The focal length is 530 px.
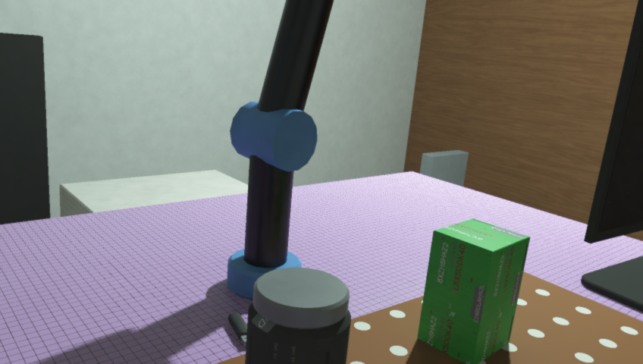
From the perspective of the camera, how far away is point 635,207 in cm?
59.3

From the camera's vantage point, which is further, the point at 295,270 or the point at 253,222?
the point at 253,222

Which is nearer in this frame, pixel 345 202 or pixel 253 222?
pixel 253 222

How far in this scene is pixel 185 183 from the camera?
1797 mm

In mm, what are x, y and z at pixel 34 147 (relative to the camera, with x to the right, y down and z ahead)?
(-1132, -136, 2101)

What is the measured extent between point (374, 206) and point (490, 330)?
511mm

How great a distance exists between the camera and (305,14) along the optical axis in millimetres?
570

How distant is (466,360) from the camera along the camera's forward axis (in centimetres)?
51.5

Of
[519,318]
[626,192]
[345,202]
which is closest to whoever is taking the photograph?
[626,192]

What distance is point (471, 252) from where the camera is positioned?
498 millimetres

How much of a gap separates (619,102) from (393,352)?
13.03 inches

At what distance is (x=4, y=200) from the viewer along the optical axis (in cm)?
207.7

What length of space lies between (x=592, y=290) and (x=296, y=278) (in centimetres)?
52.8

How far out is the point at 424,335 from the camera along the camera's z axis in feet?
1.801

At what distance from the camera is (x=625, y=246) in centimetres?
92.4

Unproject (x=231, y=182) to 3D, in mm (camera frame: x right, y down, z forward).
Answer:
(-314, 1, 1859)

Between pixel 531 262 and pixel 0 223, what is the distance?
203.3 cm

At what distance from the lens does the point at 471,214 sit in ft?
3.354

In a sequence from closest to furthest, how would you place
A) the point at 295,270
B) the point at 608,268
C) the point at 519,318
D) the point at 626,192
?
the point at 295,270, the point at 626,192, the point at 519,318, the point at 608,268

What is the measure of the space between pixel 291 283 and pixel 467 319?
225 millimetres

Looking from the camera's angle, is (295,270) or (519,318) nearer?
(295,270)

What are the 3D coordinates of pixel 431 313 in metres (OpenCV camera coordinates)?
(0.112, 0.133, 0.539)

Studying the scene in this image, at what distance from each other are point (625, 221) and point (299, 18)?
423mm
